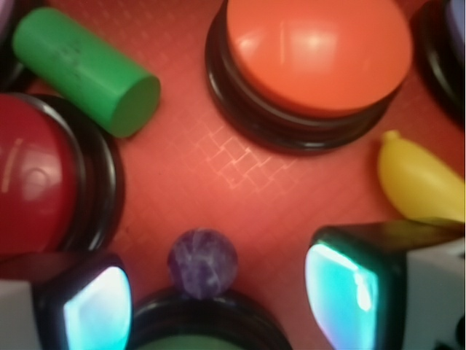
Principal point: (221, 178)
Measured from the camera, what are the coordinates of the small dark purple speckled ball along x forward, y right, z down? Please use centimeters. (8.3, -0.6, 2.8)
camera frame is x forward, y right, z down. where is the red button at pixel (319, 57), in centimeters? (8.0, 3.3, -4.1)
